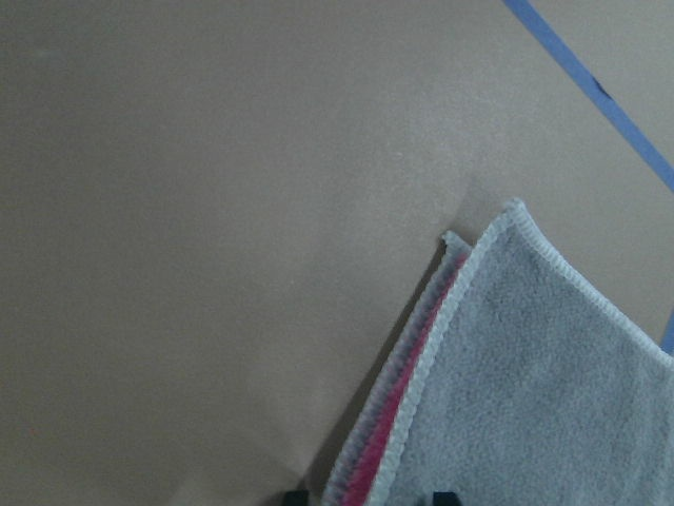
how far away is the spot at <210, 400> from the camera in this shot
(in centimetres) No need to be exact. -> About 15 cm.
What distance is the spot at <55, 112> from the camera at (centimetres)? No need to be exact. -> About 13 cm.
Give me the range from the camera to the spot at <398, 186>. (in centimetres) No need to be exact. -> About 17 cm.
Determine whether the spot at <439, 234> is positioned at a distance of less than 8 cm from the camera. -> No.
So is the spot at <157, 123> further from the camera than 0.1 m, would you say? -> Yes.
